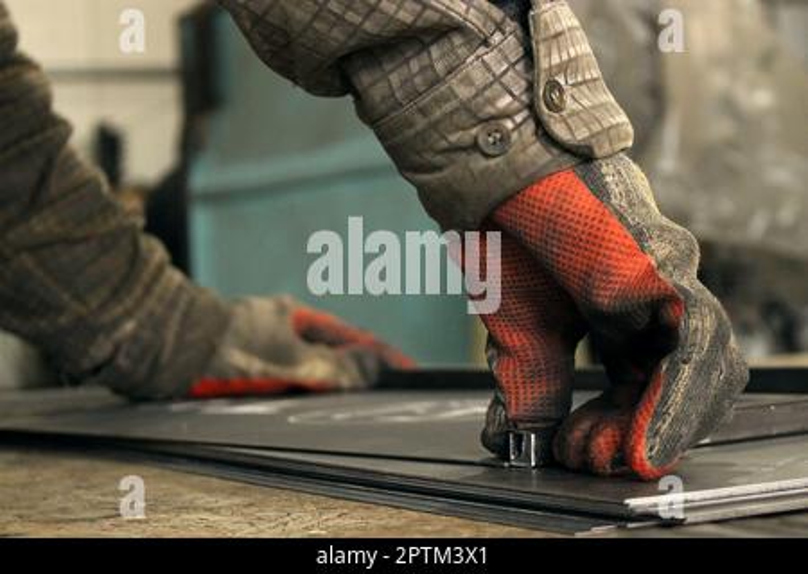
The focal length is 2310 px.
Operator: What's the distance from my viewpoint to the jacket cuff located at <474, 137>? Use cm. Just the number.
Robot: 112.0
